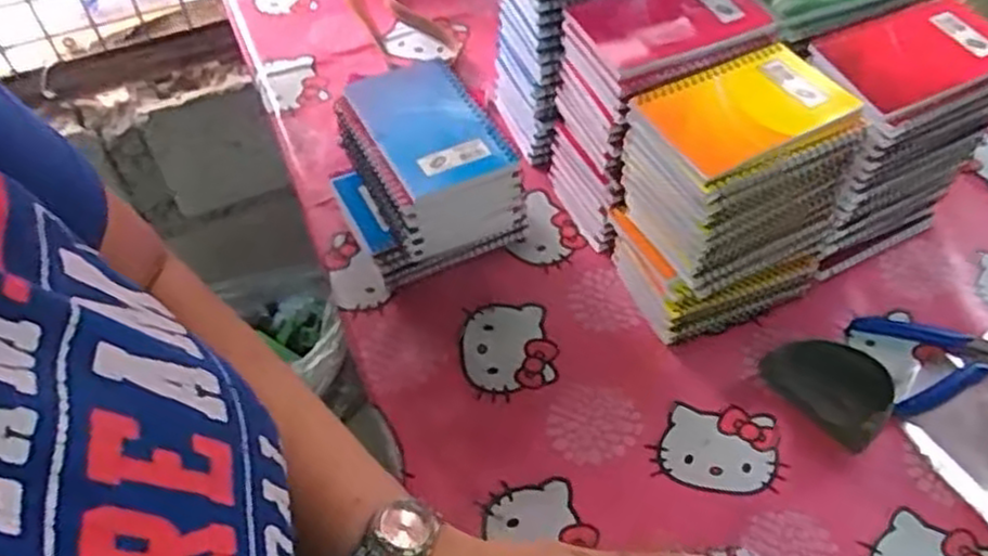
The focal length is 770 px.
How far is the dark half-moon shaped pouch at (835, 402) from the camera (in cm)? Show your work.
Opposite edges: (772, 348), (879, 434)
Physical span ≈ 10.0 cm
Apparent span = √((879 - 772)² + (434 - 348)²) = 137 px
Distance from the camera = focal length × physical span / apparent span = 770 × 10.0 / 137 = 56.2 cm
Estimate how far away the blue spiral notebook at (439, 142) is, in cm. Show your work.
Opposite edges: (343, 91), (516, 173)
Physical span ≈ 14.0 cm
Apparent span = √((516 - 343)² + (173 - 91)²) = 191 px
Distance from the camera = focal length × physical span / apparent span = 770 × 14.0 / 191 = 56.4 cm
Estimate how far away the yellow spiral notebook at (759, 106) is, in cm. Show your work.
Opposite edges: (630, 119), (862, 106)
Physical span ≈ 15.2 cm
Apparent span = √((862 - 630)² + (119 - 106)²) = 232 px
Distance from the camera = focal length × physical span / apparent span = 770 × 15.2 / 232 = 50.4 cm
